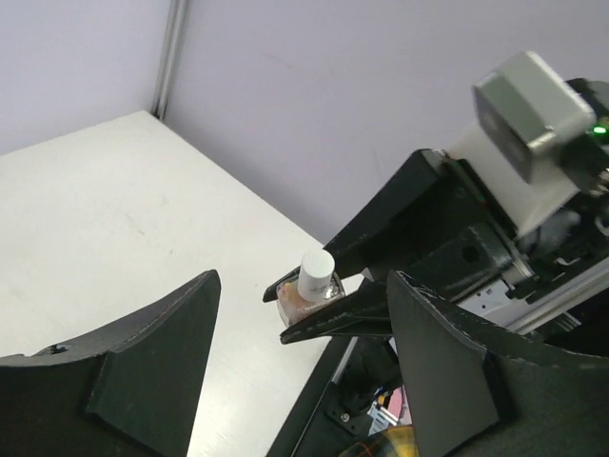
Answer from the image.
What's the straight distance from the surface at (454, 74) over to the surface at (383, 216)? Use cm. roughly 57.1 centimetres
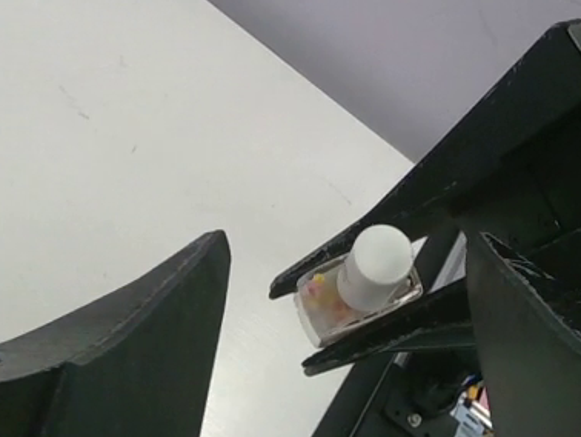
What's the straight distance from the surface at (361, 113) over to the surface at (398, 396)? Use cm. roughly 44.5 centimetres
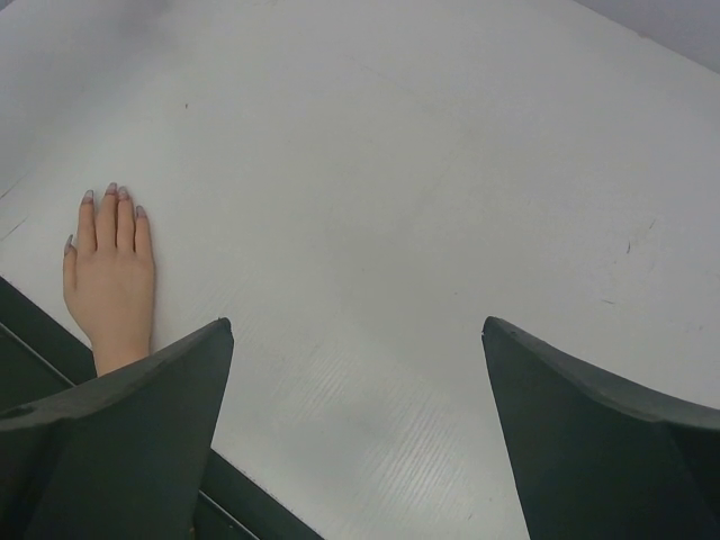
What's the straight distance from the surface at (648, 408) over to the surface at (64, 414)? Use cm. roughly 9.8 centimetres
